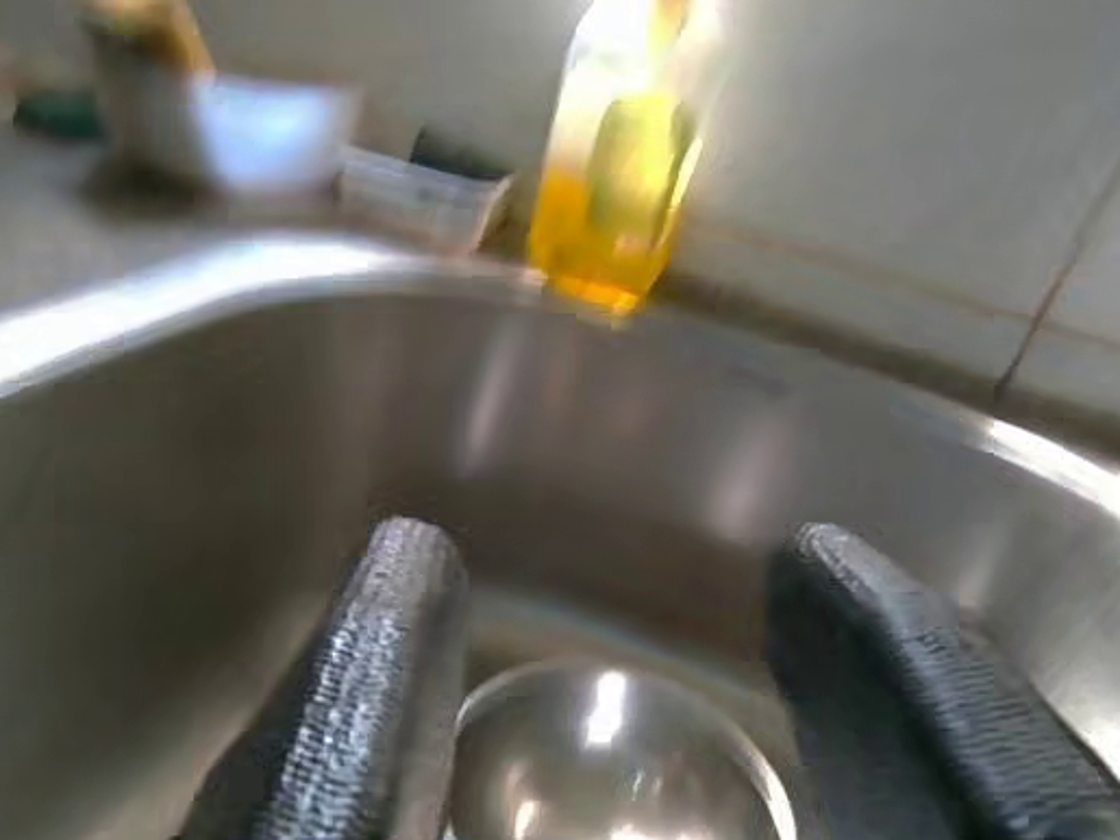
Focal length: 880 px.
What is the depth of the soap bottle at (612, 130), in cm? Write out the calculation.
Physical size ≈ 6.8 cm
Edge pixels: (556, 118), (698, 149)
Size in pixels = sqrt((698 - 556)^2 + (149 - 118)^2) = 145 px
Depth = focal length * physical size / size in pixels = 880 * 6.8 / 145 = 41.3 cm
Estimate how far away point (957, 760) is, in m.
0.062
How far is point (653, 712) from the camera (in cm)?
39.1
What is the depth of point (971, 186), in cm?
40.9
